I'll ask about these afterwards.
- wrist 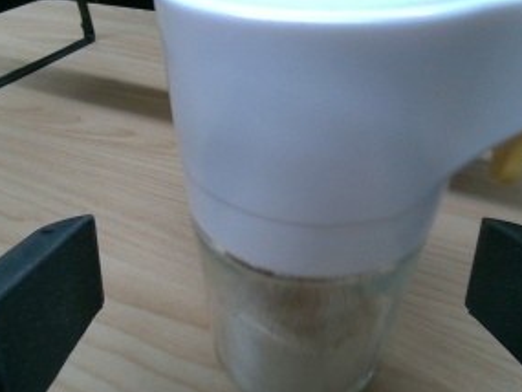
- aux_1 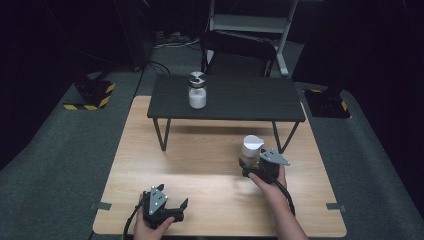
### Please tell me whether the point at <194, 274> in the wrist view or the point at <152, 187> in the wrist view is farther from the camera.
the point at <152, 187> in the wrist view

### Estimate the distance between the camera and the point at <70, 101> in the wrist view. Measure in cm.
29.7 cm

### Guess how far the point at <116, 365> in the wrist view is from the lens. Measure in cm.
14.7 cm

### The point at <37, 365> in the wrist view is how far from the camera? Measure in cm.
6.7 cm

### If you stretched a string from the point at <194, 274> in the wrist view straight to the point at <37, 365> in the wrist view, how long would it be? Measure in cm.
11.2 cm

